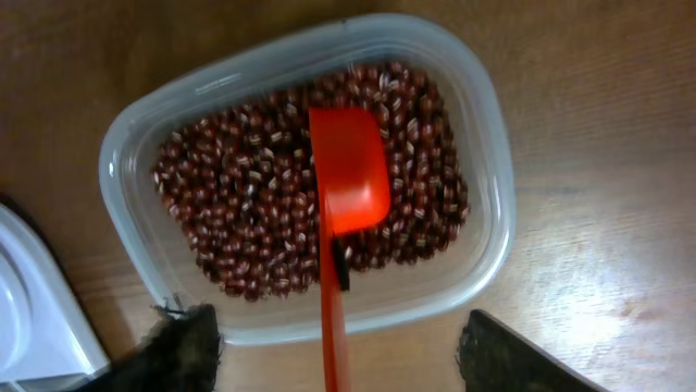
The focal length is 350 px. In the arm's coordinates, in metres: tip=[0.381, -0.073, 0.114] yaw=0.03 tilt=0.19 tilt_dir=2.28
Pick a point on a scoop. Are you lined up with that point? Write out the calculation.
Scoop: pixel (344, 131)
Going straight down, the gripper lands at: (364, 226)
Gap right in the picture ≈ -0.009 m
Gap up in the picture ≈ 0.045 m
Picture right, in the arm's axes = (cos(yaw), sin(yaw)) = (cos(0.03), sin(0.03)) = (1.000, 0.030)
Picture up, in the arm's axes = (-sin(yaw), cos(yaw)) = (-0.030, 1.000)
Move = gap right × picture right + gap up × picture up = -0.009 × (1.000, 0.030) + 0.045 × (-0.030, 1.000) = (-0.010, 0.045) m
New position = tip + move = (0.381, -0.073) + (-0.010, 0.045) = (0.371, -0.028) m
Length of the move = √((-0.010)² + 0.045²) = 0.046 m
Lined up (within 0.02 m)? 0.046 ≥ 0.02, so no
